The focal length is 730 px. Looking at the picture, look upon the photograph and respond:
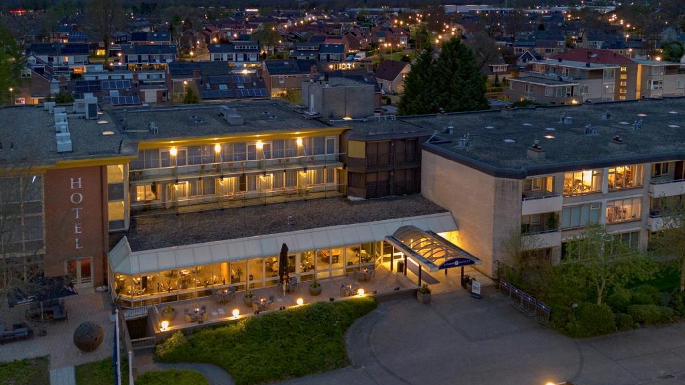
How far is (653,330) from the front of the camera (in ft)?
101

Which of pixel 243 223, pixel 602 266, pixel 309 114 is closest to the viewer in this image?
pixel 602 266

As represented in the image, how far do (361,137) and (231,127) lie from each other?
7434 mm

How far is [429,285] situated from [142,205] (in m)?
15.4

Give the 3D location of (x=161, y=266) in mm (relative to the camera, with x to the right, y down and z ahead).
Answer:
(-7956, 3247, 32372)

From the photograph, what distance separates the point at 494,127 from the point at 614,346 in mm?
20315

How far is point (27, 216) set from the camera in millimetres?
32031

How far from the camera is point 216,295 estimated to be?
1300 inches

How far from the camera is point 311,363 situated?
2758cm

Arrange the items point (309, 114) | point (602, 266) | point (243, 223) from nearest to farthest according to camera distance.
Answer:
point (602, 266) → point (243, 223) → point (309, 114)

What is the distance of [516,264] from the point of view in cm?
3407

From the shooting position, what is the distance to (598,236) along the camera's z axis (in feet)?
104

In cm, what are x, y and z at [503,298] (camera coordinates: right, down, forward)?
(762, 500, 3396)

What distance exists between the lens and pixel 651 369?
27135mm

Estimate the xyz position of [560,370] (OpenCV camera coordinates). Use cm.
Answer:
(823, 676, 2704)

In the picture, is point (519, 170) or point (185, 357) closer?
point (185, 357)

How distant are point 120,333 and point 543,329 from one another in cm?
1714

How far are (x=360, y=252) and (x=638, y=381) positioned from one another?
15113 millimetres

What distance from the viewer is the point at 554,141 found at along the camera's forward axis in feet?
138

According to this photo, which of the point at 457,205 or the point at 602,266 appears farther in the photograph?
the point at 457,205

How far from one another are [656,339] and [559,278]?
472cm

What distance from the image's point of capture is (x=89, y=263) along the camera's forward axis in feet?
112

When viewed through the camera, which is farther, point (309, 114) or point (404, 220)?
point (309, 114)
